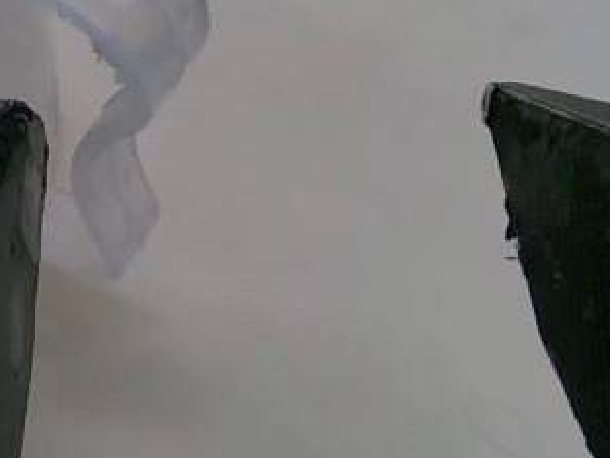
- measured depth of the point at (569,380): 8.8 centimetres.
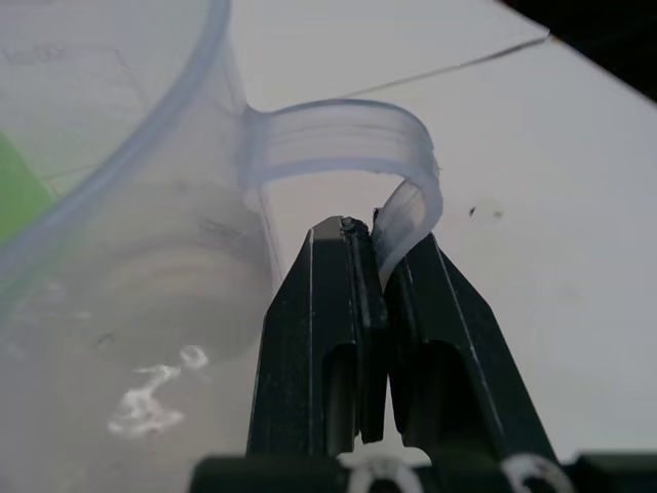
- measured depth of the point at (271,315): 6.3 centimetres.
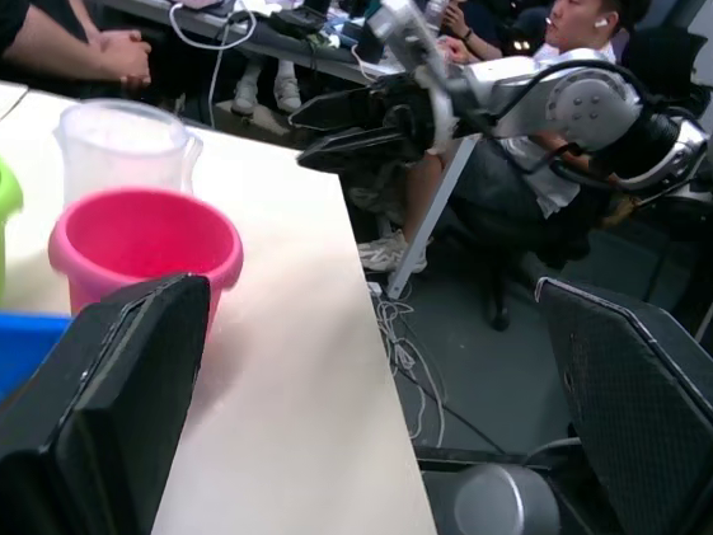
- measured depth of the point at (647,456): 6.6 centimetres.
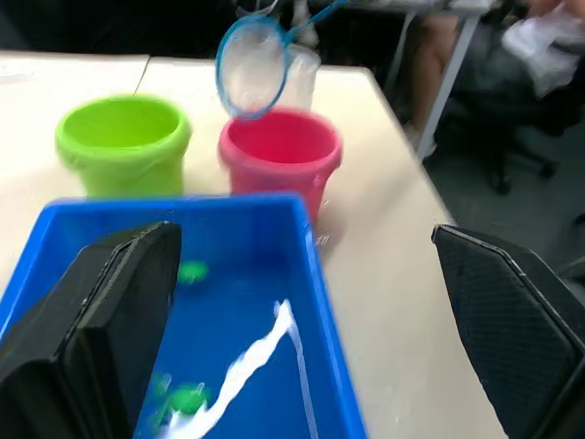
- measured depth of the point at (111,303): 6.2 centimetres.
